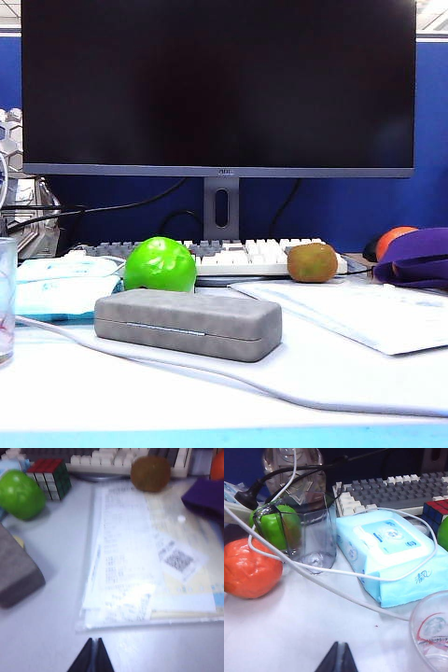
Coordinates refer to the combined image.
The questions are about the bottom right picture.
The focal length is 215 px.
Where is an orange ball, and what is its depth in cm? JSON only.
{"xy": [248, 568], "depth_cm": 25.2}
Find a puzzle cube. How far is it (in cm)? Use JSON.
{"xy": [443, 511], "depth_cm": 36.4}
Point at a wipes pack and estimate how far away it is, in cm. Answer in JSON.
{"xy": [395, 555], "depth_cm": 28.9}
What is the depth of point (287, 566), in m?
0.343
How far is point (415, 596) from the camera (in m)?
0.258
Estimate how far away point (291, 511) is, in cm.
35.4
